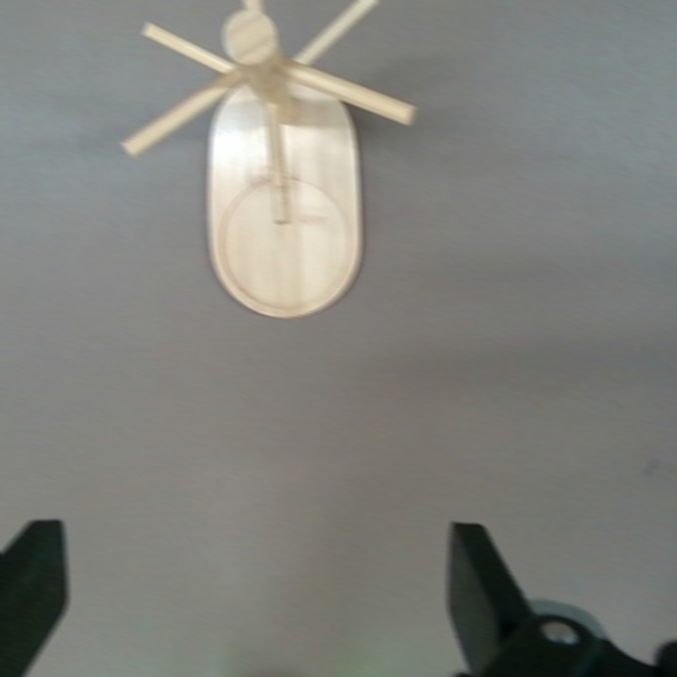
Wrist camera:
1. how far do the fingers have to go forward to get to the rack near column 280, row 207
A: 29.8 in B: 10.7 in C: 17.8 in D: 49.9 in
B
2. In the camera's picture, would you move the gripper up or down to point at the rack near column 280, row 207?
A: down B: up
B
